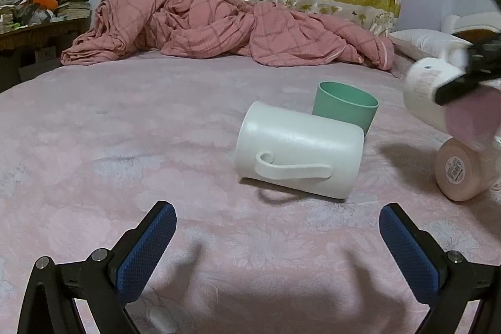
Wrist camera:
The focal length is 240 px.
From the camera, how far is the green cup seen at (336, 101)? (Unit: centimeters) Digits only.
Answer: 29.5
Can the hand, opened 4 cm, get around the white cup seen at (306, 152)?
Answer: no
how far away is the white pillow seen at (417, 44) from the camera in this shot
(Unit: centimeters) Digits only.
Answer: 92.0
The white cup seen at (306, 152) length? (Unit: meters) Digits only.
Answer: 0.110
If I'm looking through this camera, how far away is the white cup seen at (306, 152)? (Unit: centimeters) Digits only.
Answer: 20.5
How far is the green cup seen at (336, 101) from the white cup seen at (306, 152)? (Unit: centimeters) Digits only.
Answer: 11.8
